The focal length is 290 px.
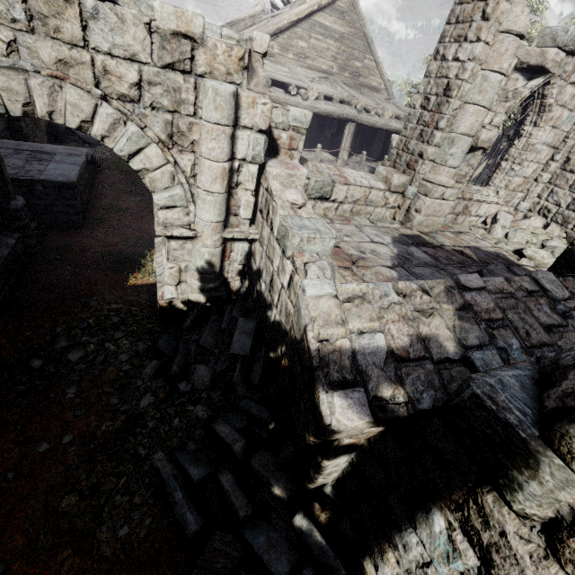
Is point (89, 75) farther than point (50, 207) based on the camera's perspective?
No

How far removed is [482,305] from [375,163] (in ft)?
50.7

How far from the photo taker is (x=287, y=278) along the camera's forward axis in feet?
14.5

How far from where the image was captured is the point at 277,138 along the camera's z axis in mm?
5621

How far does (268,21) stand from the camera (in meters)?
11.3

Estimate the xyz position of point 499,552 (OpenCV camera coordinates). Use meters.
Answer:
(1.26, 1.57, 1.71)

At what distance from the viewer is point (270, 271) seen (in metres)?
5.06

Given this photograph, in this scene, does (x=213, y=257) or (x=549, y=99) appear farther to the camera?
(x=549, y=99)

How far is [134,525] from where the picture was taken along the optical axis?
3.25 meters

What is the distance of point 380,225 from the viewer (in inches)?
300

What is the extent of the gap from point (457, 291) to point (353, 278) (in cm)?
210

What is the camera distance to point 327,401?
7.10 ft

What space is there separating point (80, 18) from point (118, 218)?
21.9 feet

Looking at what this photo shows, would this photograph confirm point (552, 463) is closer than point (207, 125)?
Yes

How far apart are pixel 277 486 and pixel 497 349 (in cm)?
278

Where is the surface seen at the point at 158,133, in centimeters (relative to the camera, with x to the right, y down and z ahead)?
(-188, -225, 420)

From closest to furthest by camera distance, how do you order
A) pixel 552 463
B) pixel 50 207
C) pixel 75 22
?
pixel 552 463, pixel 75 22, pixel 50 207

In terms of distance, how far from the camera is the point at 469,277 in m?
3.12

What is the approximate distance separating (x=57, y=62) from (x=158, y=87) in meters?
1.09

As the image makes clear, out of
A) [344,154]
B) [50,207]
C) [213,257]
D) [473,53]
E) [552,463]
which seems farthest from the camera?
[344,154]

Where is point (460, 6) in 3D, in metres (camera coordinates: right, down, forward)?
(3.78, -6.13, 6.28)

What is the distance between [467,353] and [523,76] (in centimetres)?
916

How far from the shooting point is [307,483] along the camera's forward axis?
10.4 feet
